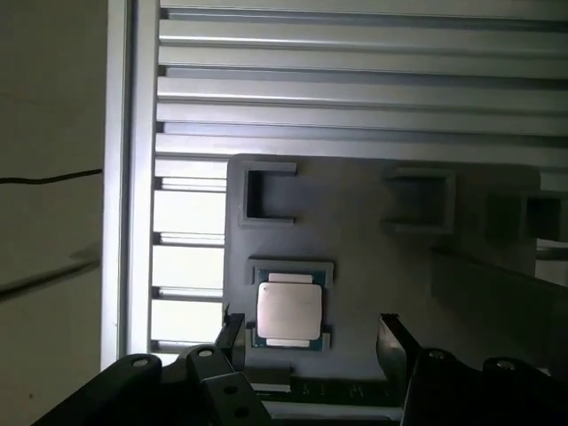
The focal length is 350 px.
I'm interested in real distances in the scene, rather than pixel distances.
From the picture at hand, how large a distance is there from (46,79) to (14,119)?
6.24 inches

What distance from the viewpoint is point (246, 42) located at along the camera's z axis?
0.245m

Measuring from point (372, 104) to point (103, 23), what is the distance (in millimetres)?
1140

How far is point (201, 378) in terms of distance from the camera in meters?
0.092

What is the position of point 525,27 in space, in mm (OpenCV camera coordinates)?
(167, -132, 241)

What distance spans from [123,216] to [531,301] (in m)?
0.245

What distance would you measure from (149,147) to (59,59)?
1102mm

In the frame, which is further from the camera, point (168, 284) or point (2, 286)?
point (2, 286)

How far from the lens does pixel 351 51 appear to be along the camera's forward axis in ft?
0.802

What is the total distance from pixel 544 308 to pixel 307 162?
15.7cm

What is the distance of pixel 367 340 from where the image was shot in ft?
0.807

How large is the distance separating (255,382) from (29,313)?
3.879ft

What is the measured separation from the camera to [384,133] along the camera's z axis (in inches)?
9.71

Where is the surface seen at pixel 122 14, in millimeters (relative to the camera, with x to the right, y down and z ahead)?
(-114, -142, 244)

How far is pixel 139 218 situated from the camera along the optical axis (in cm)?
25.1

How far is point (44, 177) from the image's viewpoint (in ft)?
3.522

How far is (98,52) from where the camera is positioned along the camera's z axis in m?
1.062

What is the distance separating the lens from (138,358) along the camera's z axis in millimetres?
102

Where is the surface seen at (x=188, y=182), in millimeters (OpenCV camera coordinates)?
(-69, -25, 251)

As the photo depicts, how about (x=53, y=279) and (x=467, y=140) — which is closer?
(x=467, y=140)

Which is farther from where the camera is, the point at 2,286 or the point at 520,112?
the point at 2,286
